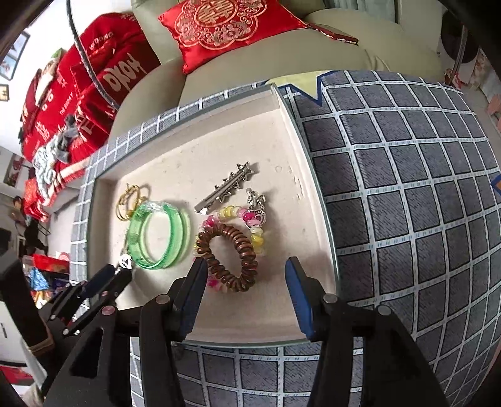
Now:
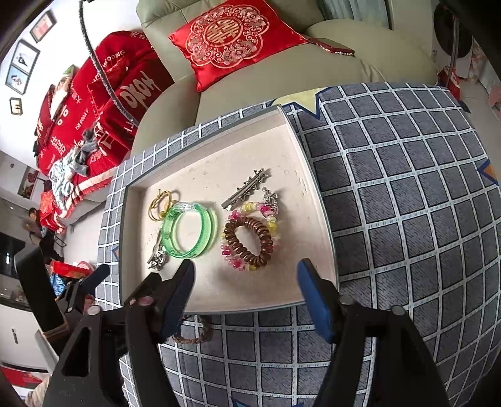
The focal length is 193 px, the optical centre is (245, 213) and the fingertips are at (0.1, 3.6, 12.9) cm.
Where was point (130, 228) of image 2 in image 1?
[98, 226]
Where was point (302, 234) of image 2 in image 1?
[294, 251]
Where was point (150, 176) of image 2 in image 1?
[120, 167]
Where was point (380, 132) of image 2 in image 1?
[394, 128]
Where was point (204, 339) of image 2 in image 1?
[178, 358]
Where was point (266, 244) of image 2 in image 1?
[248, 265]
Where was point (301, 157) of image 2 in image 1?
[297, 149]
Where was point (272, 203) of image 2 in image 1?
[258, 209]
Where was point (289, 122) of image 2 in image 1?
[284, 106]
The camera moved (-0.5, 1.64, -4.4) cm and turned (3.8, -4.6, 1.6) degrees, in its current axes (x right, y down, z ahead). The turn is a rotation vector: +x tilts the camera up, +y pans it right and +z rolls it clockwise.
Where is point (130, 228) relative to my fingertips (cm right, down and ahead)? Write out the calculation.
Same point in image 1: (98, 226)
Lens distortion: too large to triangulate
Estimated depth ≈ 28.6 cm
Right of the camera ≈ -19.5 cm
Down from the camera ≈ 2.4 cm
From the fingertips = (right, down, depth) - fingertips = (-19.5, 2.4, 28.6) - (0.1, 3.6, 12.9) = (-19.6, -1.2, 15.7) cm
Between the fingers? no
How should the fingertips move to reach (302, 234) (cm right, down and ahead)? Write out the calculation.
Same point in image 1: (294, 251)
Lens distortion: small
With the camera's turn undone = (294, 251) rotated by (-3.8, 4.6, -1.6) degrees = (313, 264)
Shift in y = 264 - 234 = 30 px
Pixels from centre = 264 - 213 = 51 px
Depth = (focal length · move down - pixels from centre · move ahead) / shift = (193 · 1.64 - 51 · (-4.4)) / 30 = (316.52 - (-224.4)) / 30 = 540.92 / 30 = 18.0 cm
Right of the camera ≈ 5.5 cm
Down from the camera ≈ 2.0 cm
From the fingertips = (right, down, depth) - fingertips = (5.5, 2.0, 18.0) - (0.1, 3.6, 12.9) = (5.4, -1.6, 5.1) cm
Between the fingers? no
